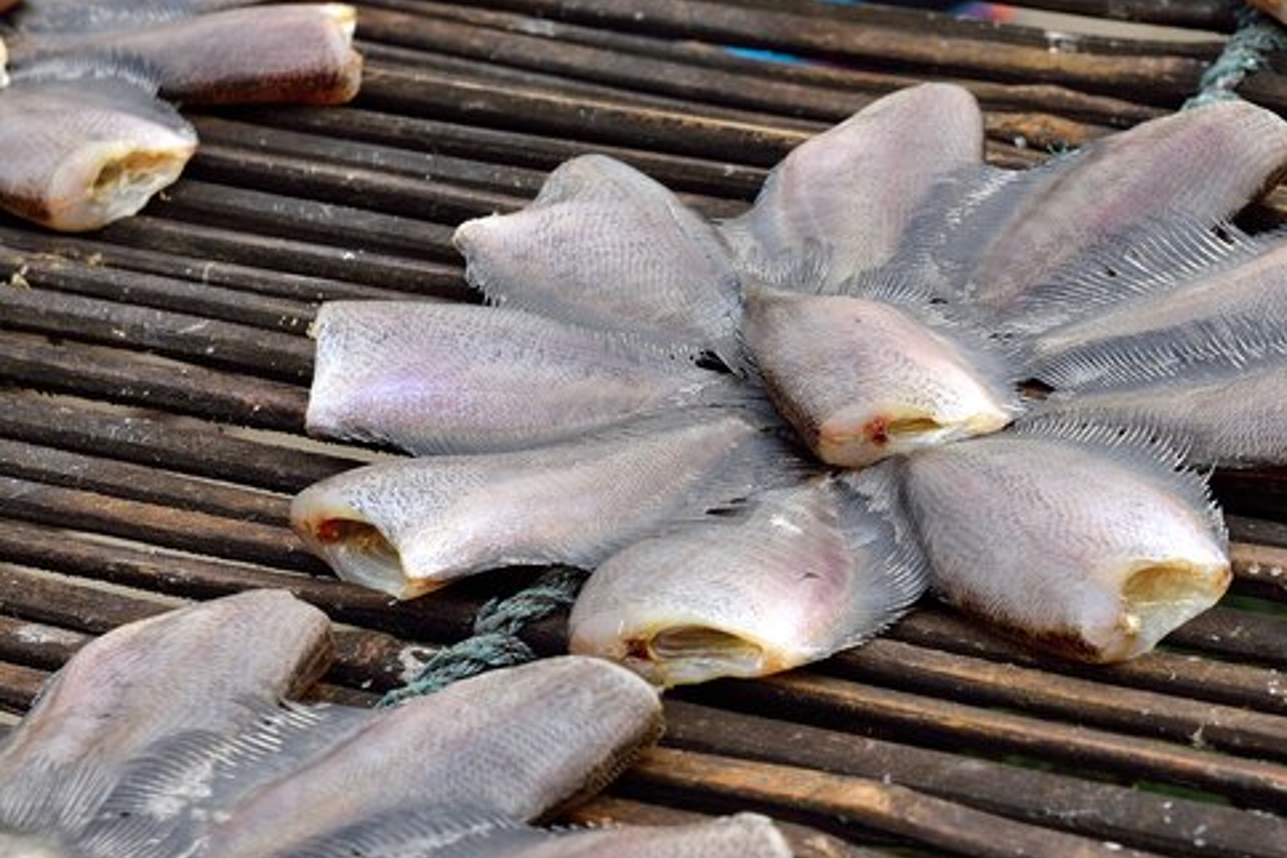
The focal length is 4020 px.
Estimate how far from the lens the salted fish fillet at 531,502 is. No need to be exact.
94 cm
